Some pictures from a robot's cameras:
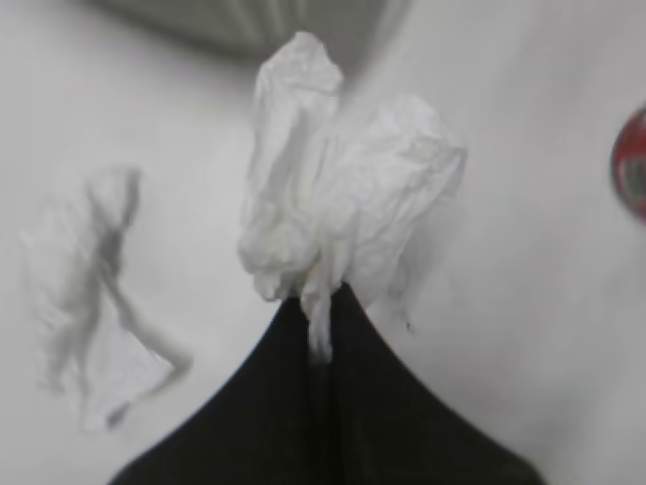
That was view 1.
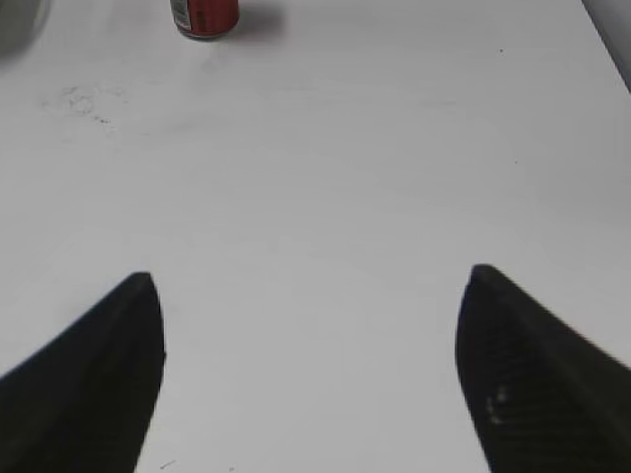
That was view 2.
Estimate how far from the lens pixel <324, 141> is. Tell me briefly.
Pixel <324, 141> is at a depth of 17.1 inches.
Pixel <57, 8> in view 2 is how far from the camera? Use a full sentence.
From where the picture was taken, pixel <57, 8> in view 2 is about 20.1 inches away.
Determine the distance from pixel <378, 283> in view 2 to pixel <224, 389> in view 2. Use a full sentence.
Taking depth into account, pixel <378, 283> in view 2 and pixel <224, 389> in view 2 are 4.3 inches apart.
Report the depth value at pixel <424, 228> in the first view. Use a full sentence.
Along the camera's viewing axis, pixel <424, 228> in the first view is 9.1 inches out.
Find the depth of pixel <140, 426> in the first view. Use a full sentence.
From where the picture was taken, pixel <140, 426> in the first view is about 9.7 inches away.
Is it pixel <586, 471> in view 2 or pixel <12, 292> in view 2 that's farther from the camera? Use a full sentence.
Of the pair pixel <586, 471> in view 2 and pixel <12, 292> in view 2, the one farther out is pixel <12, 292> in view 2.
